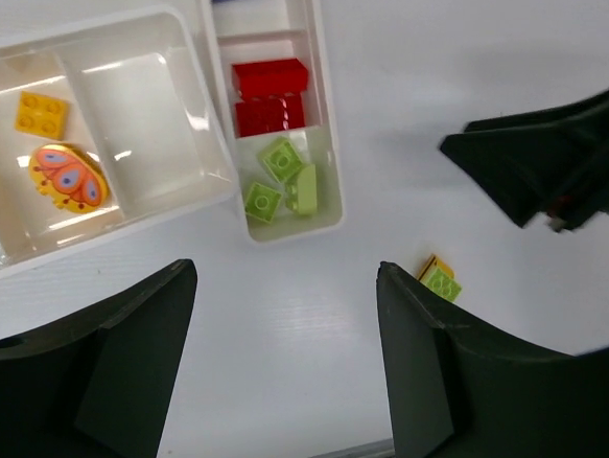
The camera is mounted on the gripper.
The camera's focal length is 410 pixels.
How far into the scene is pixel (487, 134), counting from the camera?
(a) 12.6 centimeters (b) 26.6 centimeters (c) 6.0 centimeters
b
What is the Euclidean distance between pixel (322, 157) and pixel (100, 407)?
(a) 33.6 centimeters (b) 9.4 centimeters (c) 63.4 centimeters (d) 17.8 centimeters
a
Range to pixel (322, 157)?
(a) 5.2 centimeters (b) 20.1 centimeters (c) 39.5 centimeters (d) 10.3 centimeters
c
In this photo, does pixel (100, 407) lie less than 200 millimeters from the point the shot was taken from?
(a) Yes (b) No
a
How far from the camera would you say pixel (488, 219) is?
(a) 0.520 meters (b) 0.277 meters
a
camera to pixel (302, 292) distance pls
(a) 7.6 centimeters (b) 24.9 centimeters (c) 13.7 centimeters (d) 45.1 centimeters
d
